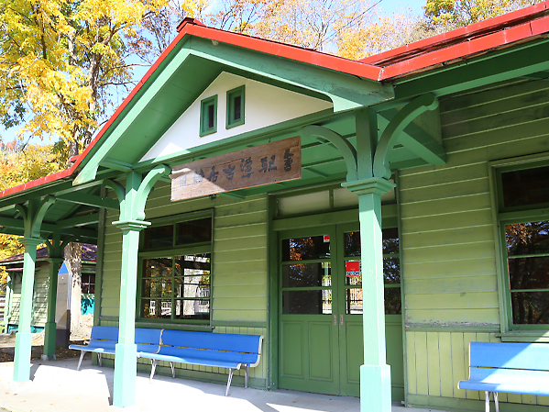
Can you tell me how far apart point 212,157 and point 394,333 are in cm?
311

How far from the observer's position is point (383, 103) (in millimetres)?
3857

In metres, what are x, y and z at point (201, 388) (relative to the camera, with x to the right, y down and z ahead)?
(-1.07, 2.66, 6.88)

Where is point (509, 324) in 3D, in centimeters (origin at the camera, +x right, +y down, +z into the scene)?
(244, 123, 495)

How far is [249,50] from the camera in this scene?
4.44 m

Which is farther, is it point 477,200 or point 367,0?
point 367,0

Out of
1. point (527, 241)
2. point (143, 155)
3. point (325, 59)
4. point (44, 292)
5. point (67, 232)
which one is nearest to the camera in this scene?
point (325, 59)

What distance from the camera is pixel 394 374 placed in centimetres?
583

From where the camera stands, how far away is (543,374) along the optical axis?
4.54 m

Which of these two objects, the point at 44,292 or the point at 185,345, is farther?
the point at 44,292

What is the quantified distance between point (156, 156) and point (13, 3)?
775 centimetres

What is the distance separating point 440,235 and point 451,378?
1.57m

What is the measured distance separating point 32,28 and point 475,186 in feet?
34.7

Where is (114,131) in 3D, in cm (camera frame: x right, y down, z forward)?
(-195, -90, 573)

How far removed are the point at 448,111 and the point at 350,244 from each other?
212 centimetres

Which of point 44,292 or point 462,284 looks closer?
point 462,284

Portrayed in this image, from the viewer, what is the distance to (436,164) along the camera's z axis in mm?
5564

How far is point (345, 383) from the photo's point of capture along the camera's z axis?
20.3ft

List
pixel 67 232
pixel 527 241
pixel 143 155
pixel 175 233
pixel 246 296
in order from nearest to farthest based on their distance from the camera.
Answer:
1. pixel 527 241
2. pixel 143 155
3. pixel 246 296
4. pixel 175 233
5. pixel 67 232

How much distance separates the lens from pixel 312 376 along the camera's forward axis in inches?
255

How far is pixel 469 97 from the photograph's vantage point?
5478 millimetres

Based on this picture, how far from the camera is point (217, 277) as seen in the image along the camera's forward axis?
7657 millimetres

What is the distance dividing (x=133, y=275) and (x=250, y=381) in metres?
2.43
